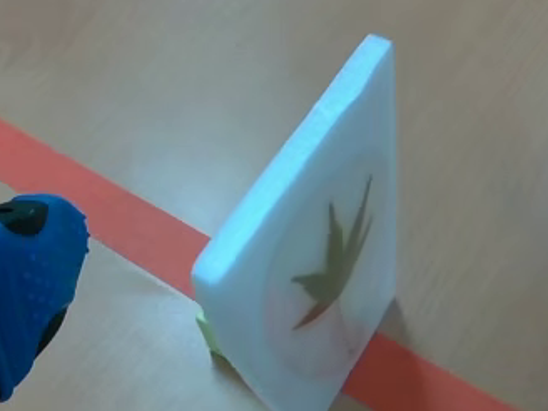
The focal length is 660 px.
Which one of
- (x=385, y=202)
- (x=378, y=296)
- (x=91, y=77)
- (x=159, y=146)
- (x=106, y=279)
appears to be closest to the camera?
(x=385, y=202)

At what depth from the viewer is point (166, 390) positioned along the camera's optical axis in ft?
0.565

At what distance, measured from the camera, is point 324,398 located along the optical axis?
158 mm

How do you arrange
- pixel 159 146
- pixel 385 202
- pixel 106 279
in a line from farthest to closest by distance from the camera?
pixel 159 146, pixel 106 279, pixel 385 202

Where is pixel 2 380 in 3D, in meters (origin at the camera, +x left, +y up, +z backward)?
(0.038, -0.025, -0.094)

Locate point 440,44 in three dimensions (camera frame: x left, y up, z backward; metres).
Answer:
(-0.060, 0.058, -0.233)

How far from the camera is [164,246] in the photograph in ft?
0.643

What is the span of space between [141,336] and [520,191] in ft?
0.390

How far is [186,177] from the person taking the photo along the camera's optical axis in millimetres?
209

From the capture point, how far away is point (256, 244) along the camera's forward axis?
0.096 m

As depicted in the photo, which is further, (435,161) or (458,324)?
(435,161)

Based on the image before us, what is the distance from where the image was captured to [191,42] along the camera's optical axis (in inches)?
9.58

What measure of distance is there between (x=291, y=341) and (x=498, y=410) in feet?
0.230

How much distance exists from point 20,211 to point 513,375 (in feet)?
0.420

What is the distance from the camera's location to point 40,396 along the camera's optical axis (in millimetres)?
174

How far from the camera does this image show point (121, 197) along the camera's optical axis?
0.679ft

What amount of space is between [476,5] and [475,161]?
7.4 cm

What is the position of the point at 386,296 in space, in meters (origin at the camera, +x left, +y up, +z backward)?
(-0.030, -0.024, -0.174)

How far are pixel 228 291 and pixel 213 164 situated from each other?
0.398 ft

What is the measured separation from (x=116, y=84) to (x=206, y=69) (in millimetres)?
32

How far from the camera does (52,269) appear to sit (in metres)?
0.101

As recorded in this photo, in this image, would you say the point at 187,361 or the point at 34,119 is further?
the point at 34,119
